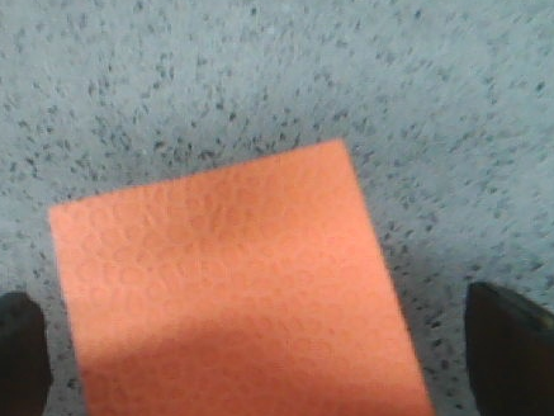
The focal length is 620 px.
- What's the range from the camera to the point at [345, 122] (centimeters)?
- 19 cm
- How far from the point at [174, 123] is the point at [143, 24] (centimeters)?
- 4 cm
- is the point at [521, 98] further away than 10 cm from cam
Reply YES or NO.
- YES
- Quick one: the point at [540, 362] nearer the lens than the point at [174, 123]? Reply YES or NO.
- YES
